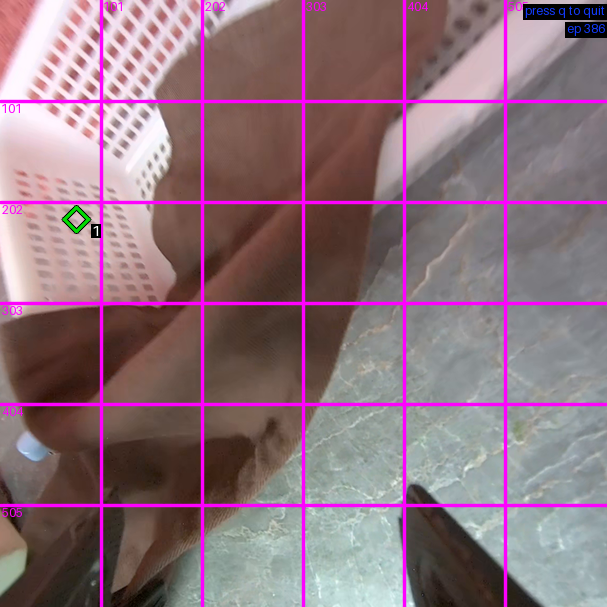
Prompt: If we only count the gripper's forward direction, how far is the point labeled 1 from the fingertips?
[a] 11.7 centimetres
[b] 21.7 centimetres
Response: [b]

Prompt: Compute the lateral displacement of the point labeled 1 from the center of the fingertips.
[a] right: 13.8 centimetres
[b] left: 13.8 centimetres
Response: [b]

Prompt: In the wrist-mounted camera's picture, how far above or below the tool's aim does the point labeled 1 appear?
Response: up: 2.0 centimetres

